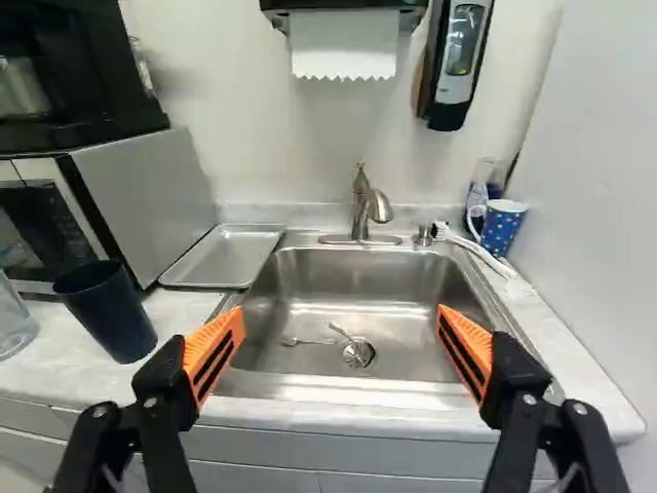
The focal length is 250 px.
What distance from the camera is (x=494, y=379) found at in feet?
0.373

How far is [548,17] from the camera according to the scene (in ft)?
1.709

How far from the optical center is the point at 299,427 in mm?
358

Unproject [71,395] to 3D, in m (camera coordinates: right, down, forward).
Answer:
(-0.427, 0.223, 0.377)

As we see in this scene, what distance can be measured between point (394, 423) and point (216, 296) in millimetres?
446

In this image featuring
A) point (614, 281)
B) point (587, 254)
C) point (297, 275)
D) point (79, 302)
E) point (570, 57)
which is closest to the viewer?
point (79, 302)

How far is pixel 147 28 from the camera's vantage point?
1.934 feet

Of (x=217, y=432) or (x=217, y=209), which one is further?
(x=217, y=209)

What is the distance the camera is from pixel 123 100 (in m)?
0.498

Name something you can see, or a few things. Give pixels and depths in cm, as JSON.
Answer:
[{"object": "flat silver metal tray", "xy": [229, 258], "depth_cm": 69.0}, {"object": "round drain", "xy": [358, 353], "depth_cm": 68.1}, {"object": "silver tap", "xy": [360, 205], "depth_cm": 66.4}, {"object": "white counter", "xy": [245, 408], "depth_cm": 36.4}, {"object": "shiny metal sink", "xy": [358, 272], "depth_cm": 76.6}]

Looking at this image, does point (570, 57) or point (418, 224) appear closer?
point (570, 57)

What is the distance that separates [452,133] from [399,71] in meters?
0.218

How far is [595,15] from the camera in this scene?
0.411 metres

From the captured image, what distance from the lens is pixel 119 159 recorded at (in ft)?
1.524

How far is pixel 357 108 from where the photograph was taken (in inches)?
26.51

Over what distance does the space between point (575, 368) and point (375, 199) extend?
458 millimetres

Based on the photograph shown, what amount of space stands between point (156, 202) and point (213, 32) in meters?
0.449

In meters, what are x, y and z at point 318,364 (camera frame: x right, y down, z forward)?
(-0.050, 0.287, 0.655)
